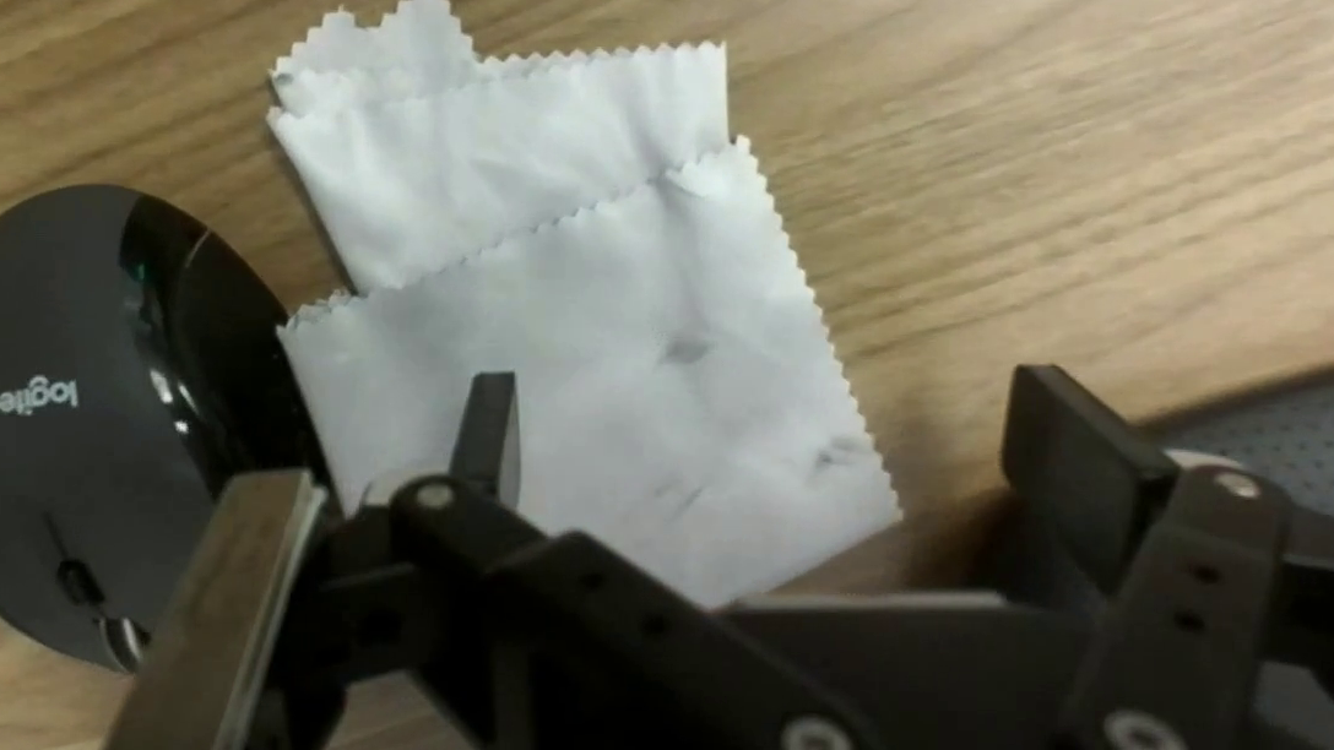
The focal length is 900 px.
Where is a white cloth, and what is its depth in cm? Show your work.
Location: (580, 286)
Opposite edges: (304, 396), (778, 213)
Apparent span = √((778 - 304)² + (396 - 213)²) = 508 px
Real span ≈ 10.7 cm
Distance from the camera = focal length · real span / apparent span = 900 · 10.7 / 508 = 19.0 cm
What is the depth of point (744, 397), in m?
0.197
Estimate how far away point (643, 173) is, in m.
0.189
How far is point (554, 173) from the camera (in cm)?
18.9
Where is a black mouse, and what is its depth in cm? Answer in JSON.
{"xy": [52, 407], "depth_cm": 15.8}
